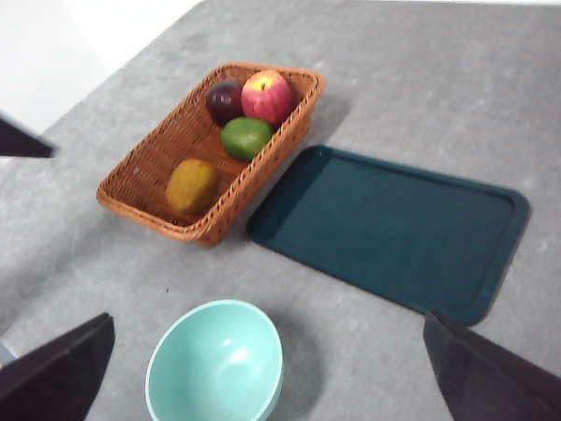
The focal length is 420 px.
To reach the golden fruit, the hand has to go left.
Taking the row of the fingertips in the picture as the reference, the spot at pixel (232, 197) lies above it.
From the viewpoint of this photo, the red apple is 53.0 cm away.
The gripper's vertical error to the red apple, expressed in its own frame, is 3.0 cm up.
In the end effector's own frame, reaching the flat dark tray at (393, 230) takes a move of 13.1 cm right, 9.5 cm down and 30.7 cm forward.
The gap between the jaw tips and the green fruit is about 42.1 cm.
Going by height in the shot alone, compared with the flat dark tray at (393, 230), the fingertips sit lower.
